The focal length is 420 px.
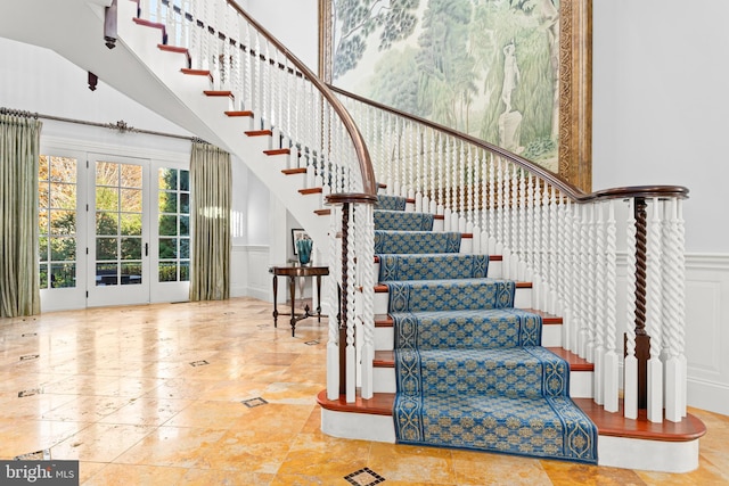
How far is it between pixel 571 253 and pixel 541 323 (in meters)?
0.53

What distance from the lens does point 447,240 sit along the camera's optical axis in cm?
356

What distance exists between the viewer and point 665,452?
1846 mm

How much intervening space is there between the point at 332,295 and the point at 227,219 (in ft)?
17.7

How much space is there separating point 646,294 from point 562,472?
0.95m

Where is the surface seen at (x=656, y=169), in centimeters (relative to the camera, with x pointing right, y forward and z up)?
(192, 277, 49)

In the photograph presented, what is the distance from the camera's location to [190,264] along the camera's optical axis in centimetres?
685

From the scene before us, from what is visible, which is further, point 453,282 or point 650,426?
point 453,282

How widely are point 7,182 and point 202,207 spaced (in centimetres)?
243

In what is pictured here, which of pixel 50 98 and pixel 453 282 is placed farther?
pixel 50 98

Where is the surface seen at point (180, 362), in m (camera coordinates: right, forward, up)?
(-1.50, 3.44, -0.98)

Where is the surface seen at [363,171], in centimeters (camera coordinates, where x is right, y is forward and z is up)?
(0, 278, 47)

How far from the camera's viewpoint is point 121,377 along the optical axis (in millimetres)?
3068

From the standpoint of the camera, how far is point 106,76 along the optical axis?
4.52 metres

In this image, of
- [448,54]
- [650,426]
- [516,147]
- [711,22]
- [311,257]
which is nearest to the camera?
[650,426]

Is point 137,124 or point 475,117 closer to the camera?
point 475,117

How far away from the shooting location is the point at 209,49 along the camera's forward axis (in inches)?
163

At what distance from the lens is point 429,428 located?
2.04 metres

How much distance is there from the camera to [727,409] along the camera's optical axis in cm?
247

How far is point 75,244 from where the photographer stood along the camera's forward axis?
19.7 ft

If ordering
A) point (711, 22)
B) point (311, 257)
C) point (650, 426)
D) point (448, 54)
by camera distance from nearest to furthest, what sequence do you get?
1. point (650, 426)
2. point (711, 22)
3. point (448, 54)
4. point (311, 257)

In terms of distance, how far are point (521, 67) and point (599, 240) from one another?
6.44 ft

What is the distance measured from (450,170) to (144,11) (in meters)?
3.23
